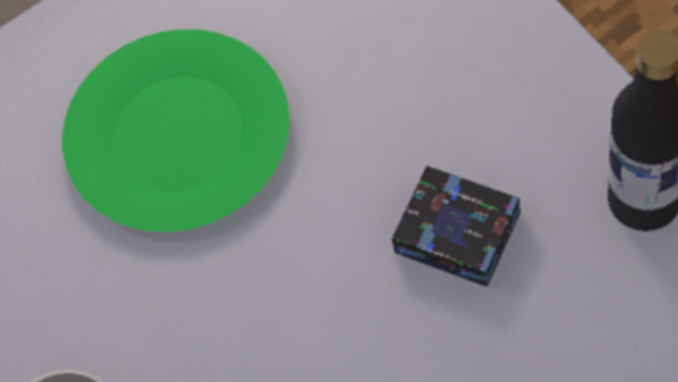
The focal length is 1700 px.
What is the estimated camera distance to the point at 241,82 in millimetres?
1437

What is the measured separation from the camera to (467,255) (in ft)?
4.333

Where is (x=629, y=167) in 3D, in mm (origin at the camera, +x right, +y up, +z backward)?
(216, 18, -1256)

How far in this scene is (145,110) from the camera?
1.443 meters

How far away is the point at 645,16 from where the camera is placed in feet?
7.594

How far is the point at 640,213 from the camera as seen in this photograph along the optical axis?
1.315 m

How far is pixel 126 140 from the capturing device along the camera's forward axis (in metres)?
1.432

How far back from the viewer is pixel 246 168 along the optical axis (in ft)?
4.589

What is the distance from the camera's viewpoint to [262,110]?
55.96 inches

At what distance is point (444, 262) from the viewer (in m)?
1.331
